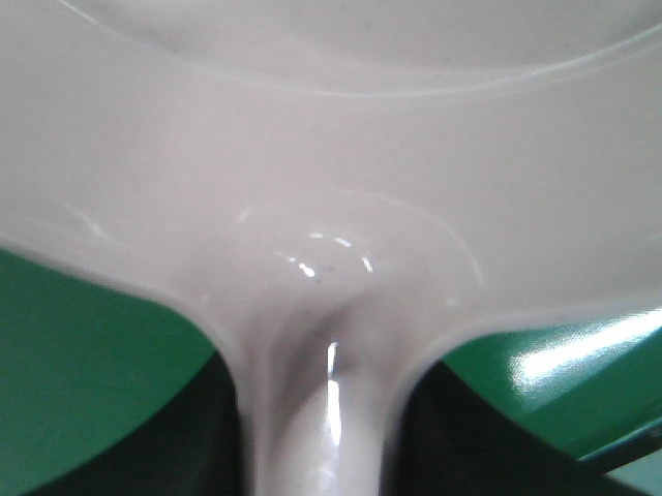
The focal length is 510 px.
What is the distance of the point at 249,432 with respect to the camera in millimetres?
95

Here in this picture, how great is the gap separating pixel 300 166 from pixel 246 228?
20 millimetres

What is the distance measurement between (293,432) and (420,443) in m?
0.027

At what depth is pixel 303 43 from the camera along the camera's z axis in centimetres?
11.8

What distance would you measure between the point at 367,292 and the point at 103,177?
0.069m

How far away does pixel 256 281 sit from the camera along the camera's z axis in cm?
11.7

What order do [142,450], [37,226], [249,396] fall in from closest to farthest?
[142,450], [249,396], [37,226]

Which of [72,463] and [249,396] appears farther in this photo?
[72,463]

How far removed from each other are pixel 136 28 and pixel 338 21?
0.047 meters

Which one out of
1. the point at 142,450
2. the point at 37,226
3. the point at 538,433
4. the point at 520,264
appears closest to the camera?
the point at 142,450

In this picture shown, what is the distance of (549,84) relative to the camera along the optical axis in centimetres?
11.6

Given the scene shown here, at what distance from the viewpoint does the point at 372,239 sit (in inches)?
4.70

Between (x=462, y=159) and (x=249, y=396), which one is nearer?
(x=249, y=396)

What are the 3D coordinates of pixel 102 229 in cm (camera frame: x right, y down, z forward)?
(-5.5, 0.1, 13.0)

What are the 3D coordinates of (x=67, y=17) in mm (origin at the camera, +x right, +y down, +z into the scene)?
(-58, -48, 117)

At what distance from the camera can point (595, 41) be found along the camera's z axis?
0.367 ft

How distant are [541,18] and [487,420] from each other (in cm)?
8.4

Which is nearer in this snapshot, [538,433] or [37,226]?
[37,226]

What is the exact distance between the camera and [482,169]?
0.120m

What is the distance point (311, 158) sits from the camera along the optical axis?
0.411 ft

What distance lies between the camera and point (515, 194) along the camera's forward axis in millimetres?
119

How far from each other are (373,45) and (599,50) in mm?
49

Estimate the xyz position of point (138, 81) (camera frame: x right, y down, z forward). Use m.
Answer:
(-0.043, -0.034, 0.122)
